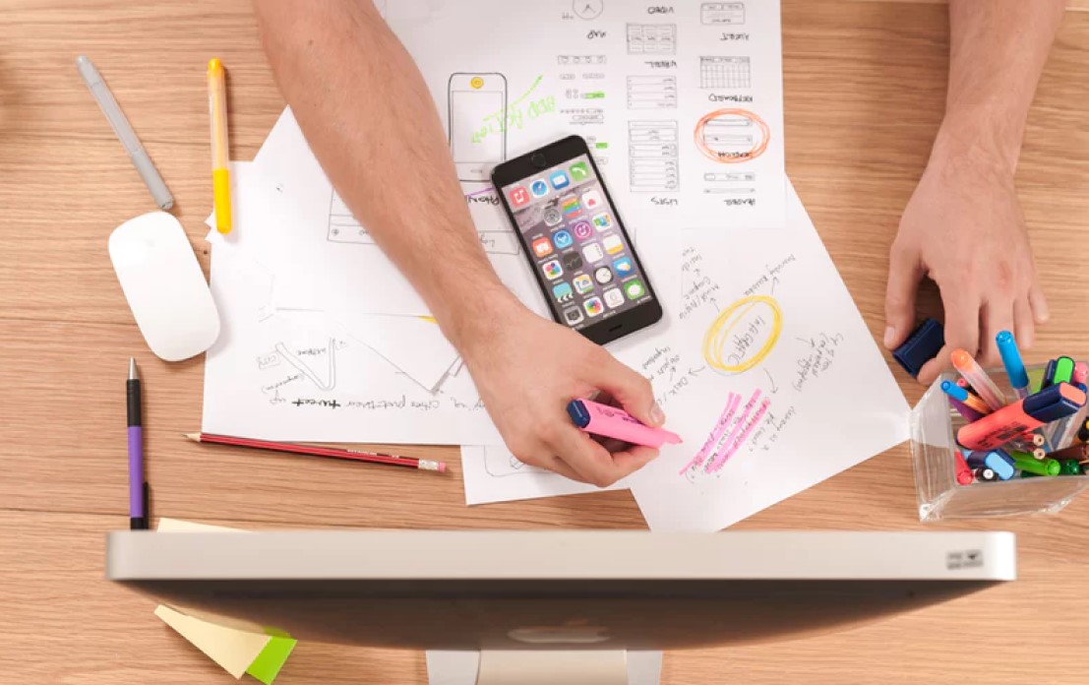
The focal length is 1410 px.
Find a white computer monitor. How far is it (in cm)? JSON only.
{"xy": [558, 590], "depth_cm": 73.0}
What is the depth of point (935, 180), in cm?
112.8
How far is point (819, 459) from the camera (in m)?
1.092
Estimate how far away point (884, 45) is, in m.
1.177
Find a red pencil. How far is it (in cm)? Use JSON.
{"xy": [325, 452], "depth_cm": 108.3}
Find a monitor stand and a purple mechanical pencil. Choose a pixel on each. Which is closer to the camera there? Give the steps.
Monitor stand: at (545, 667), depth ≈ 95.7 cm
Purple mechanical pencil: at (136, 454), depth ≈ 107.8 cm
Depths: 95.7 < 107.8
Answer: monitor stand
